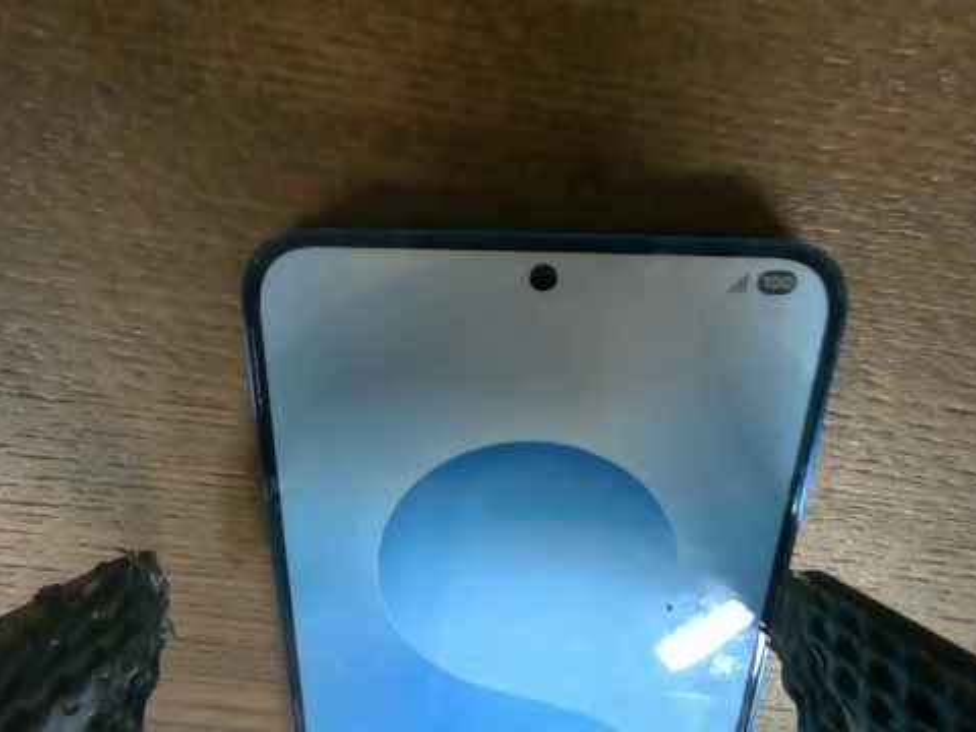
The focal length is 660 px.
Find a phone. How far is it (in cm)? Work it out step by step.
Location: (537, 395)
Edges: (263, 480), (808, 480)
Size in the image = 808 - 263 = 545 px
Real size ~ 7.8 cm
Depth = focal length * real size / size in the image = 660 * 7.8 / 545 = 9.4 cm
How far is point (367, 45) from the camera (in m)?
0.08
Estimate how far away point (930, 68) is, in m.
0.08
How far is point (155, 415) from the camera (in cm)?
9.9
